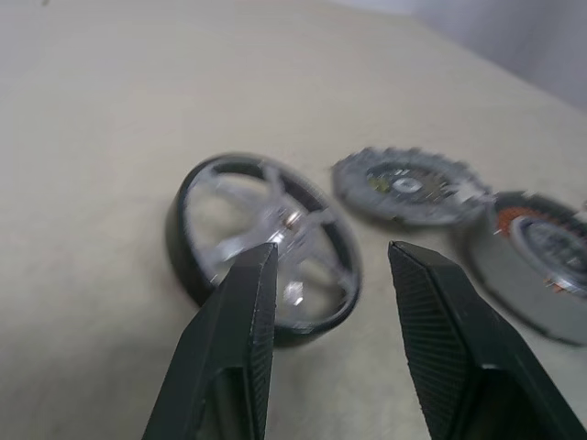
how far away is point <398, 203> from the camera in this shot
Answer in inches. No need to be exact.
8

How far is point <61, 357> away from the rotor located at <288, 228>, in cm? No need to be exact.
9

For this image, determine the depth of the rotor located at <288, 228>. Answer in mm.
144

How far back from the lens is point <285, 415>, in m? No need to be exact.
0.12

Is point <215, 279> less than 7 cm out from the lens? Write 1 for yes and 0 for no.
0

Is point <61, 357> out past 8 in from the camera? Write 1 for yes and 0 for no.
0

